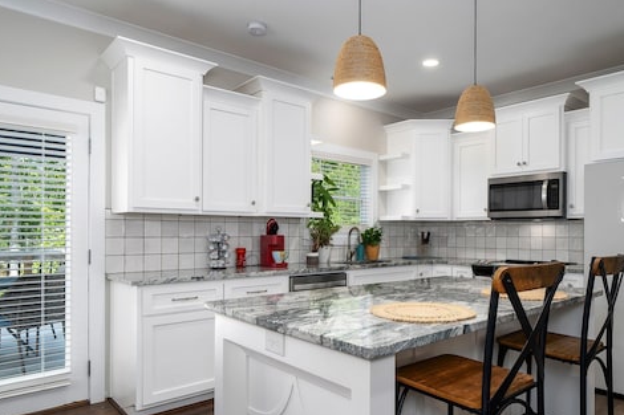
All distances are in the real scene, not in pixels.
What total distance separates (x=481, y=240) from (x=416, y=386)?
12.3ft

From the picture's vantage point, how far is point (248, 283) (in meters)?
3.33

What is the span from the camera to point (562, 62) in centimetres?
380

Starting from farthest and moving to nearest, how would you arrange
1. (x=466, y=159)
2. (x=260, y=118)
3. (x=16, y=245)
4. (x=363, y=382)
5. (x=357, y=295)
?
(x=466, y=159) > (x=260, y=118) > (x=16, y=245) > (x=357, y=295) > (x=363, y=382)

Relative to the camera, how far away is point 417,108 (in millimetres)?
5356

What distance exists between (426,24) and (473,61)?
0.86 meters

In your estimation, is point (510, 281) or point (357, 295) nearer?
point (510, 281)

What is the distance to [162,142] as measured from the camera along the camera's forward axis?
127 inches

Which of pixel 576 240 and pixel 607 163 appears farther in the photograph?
pixel 576 240

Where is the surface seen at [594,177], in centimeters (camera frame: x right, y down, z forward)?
(214, -23, 324)

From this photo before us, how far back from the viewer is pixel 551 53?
362 cm

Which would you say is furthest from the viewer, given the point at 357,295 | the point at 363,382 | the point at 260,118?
the point at 260,118

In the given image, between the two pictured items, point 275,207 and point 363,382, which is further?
point 275,207

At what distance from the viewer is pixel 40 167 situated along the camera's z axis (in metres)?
3.05

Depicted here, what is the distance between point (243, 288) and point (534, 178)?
2807 mm

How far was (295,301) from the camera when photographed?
1.94m

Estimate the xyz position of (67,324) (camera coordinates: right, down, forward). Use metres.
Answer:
(-1.62, 0.79, 3.10)

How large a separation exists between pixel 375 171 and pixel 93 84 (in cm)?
282

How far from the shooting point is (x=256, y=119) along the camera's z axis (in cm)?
375

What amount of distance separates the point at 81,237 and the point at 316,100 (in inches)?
97.3

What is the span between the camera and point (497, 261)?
4210mm

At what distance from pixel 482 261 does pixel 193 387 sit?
2.85 meters

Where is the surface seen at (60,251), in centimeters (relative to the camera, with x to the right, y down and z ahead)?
(-164, 30, 309)
